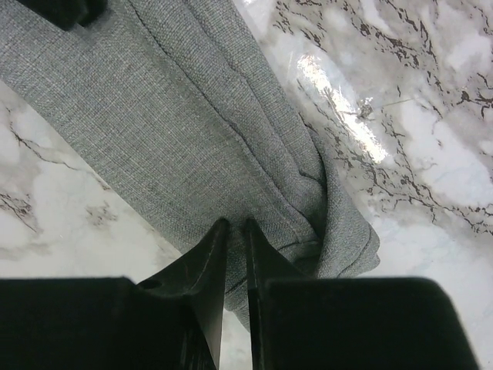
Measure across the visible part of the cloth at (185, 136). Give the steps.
Real span ≈ 8.9 cm
Opposite edges: (123, 198), (264, 59)
Span in the image = √((264 − 123)² + (198 − 59)²) = 198 px
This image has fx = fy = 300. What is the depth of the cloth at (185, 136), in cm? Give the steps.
Distance = focal length × real span ÷ span in the image = 300 × 8.9 ÷ 198 = 13.5 cm
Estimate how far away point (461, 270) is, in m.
0.17
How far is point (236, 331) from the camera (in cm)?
19.5
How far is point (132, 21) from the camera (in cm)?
11.2
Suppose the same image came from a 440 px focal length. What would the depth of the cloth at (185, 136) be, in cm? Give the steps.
Distance = focal length × real span ÷ span in the image = 440 × 8.9 ÷ 198 = 19.8 cm
